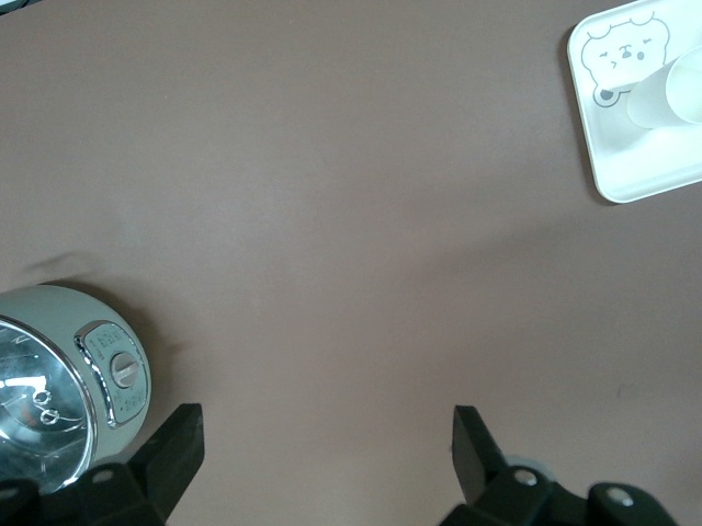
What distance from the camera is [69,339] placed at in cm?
44.1

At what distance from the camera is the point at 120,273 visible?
54.8 centimetres

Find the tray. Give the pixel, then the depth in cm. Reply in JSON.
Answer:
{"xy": [631, 164], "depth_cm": 51.6}

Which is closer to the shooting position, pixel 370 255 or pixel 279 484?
pixel 370 255

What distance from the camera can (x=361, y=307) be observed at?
0.550 m

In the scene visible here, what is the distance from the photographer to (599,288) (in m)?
0.541

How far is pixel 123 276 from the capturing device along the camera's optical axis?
54.9 cm

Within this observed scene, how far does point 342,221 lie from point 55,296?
350 millimetres

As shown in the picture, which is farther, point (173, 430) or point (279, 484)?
point (279, 484)

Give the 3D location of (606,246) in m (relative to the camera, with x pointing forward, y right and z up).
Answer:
(0.533, 0.318, 0.027)

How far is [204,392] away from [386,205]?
34.7 centimetres

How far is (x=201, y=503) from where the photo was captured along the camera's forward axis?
0.595 meters

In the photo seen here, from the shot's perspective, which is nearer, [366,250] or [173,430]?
[173,430]

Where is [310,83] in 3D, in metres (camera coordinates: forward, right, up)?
(0.511, -0.052, 0.222)

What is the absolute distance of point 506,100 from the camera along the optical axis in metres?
0.510

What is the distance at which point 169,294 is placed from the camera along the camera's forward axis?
0.551 m

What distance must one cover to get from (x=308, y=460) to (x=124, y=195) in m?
0.426

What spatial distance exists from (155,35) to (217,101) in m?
0.105
